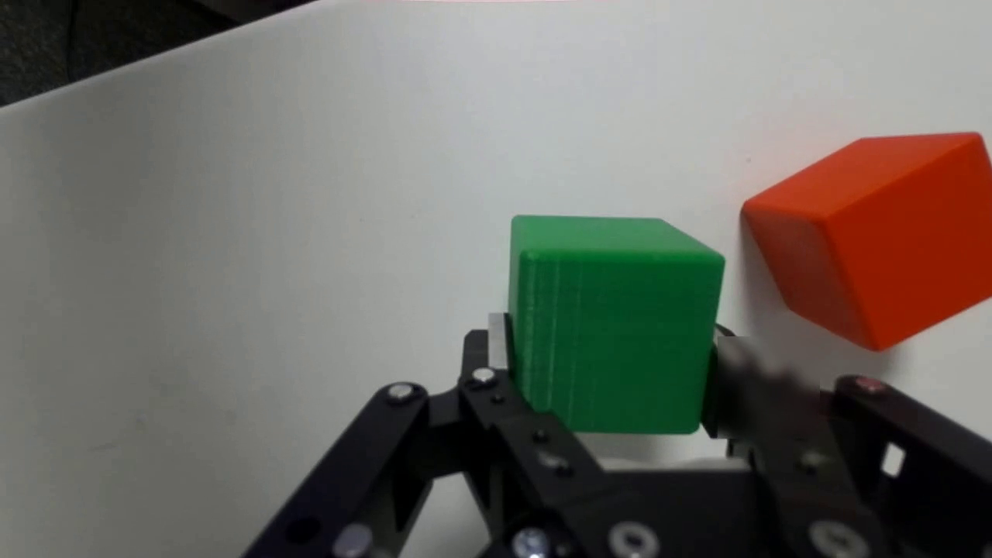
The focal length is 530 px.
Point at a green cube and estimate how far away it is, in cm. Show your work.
Pixel: (614, 277)
Edges: (511, 321), (713, 328)
Size in the image = √((713 - 511)² + (328 - 321)²) = 202 px
Physical size ≈ 5.2 cm
Depth = focal length × physical size / size in the image = 530 × 5.2 / 202 = 13.6 cm
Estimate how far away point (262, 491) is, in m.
0.227
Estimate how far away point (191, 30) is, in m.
1.009
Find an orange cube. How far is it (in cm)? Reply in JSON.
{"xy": [869, 225], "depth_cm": 15.2}
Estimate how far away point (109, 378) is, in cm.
21.6
